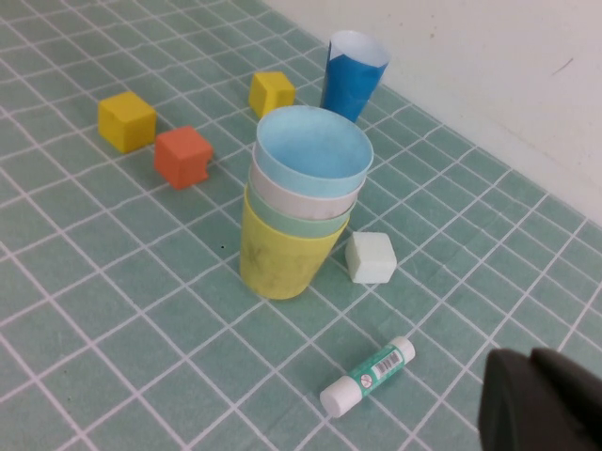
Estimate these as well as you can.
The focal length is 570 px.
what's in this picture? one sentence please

a stack of colorful cups, a separate blue cup, a few small blocks and a green and white tube sit on a grey-green surface with a grid of lines, next to a pale wall.

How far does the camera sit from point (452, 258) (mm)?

about 563 millimetres

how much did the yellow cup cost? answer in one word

unknown

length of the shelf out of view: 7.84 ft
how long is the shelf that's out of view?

the shelf is 7.84 ft long.

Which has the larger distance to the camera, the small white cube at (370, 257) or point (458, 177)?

point (458, 177)

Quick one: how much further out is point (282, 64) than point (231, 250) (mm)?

about 220 millimetres

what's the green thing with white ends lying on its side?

it looks like a small tube or cylinder with a label on it.

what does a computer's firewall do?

it filters network traffic to help block unwanted connections.

